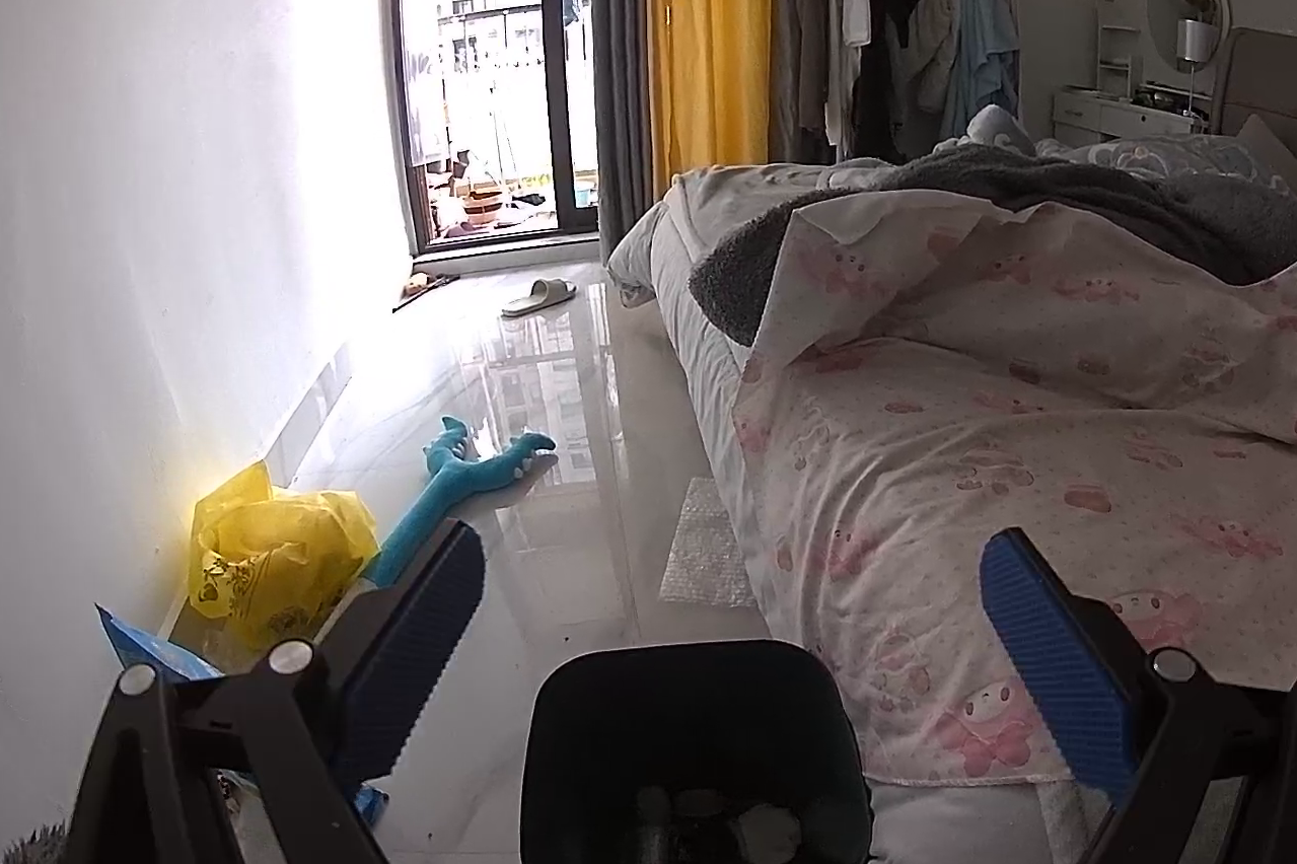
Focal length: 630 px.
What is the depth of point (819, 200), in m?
0.51
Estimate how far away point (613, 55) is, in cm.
178.9
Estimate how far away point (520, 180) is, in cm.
286.3
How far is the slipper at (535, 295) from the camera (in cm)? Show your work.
Physical span ~ 23.0 cm
Edges: (501, 309), (570, 282)
Span in the image = sqrt((570 - 501)**2 + (309 - 282)**2) = 74 px
Distance = focal length * physical span / span in the image = 630 * 23.0 / 74 = 195.8 cm
